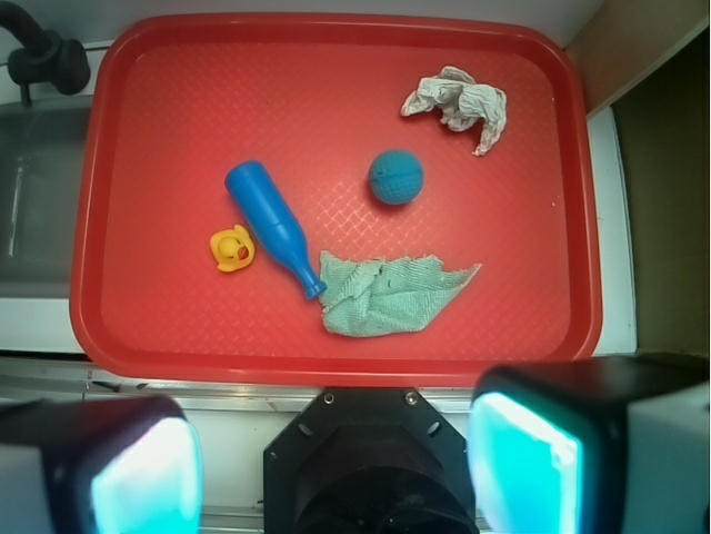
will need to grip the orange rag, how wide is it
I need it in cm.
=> This photo doesn't show any orange rag.
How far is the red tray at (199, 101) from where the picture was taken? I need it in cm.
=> Close to 30.2 centimeters.
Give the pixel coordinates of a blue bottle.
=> (272, 226)
